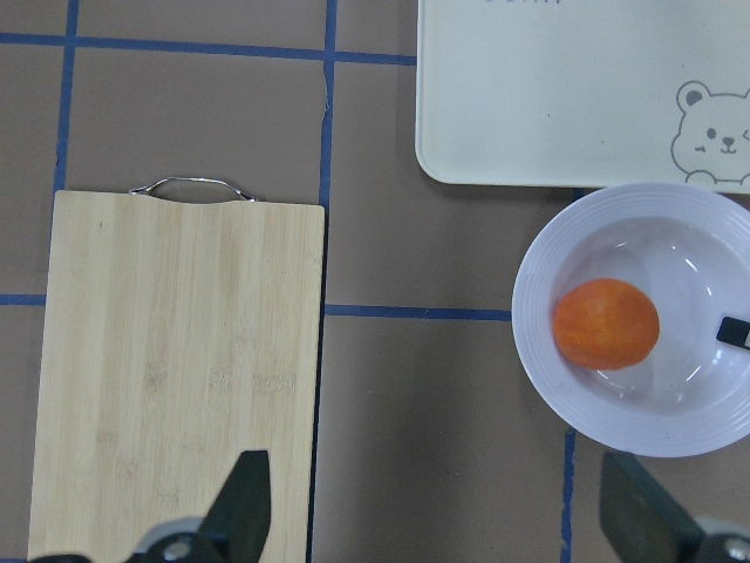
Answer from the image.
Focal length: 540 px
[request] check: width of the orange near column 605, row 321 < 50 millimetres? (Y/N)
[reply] N
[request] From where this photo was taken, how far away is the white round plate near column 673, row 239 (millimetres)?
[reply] 497 millimetres
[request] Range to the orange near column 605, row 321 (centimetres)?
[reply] 47.0 centimetres
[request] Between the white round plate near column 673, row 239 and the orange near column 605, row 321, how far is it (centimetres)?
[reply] 10.8 centimetres
